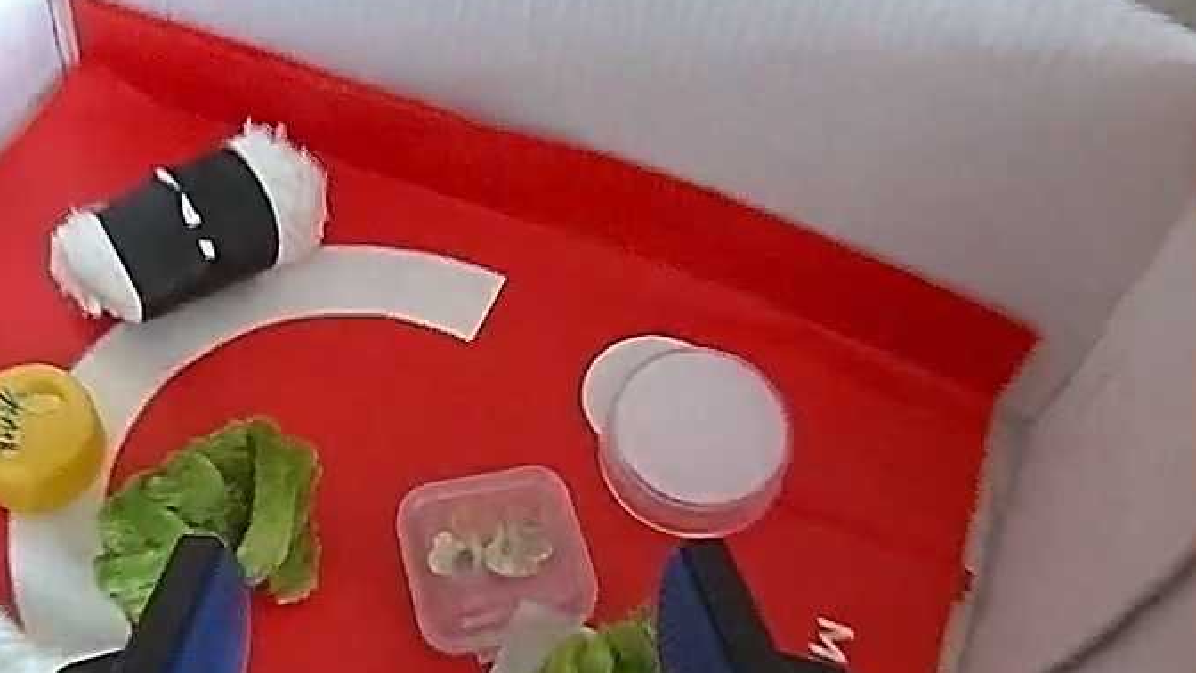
**What's the distance from my viewpoint to the white round lid at (694, 426)?**
22.0 cm

**The white round lid at (694, 426) — how wide is it in reality?**
3.7 cm

